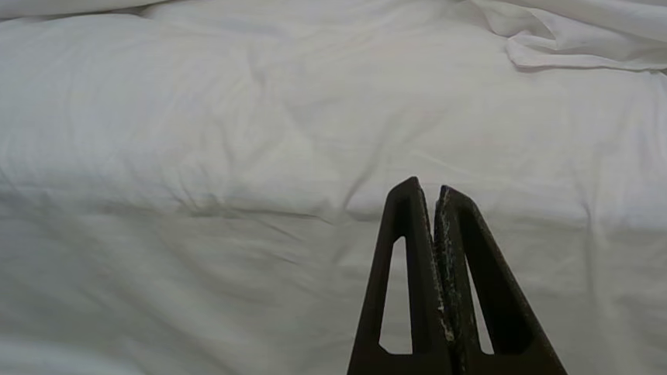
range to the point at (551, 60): 33 cm
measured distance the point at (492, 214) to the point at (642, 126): 12 cm
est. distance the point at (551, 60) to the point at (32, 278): 43 cm
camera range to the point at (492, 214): 30 cm
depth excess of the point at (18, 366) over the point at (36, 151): 13 cm
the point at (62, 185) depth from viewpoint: 36 cm
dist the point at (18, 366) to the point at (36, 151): 25 cm
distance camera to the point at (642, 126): 30 cm
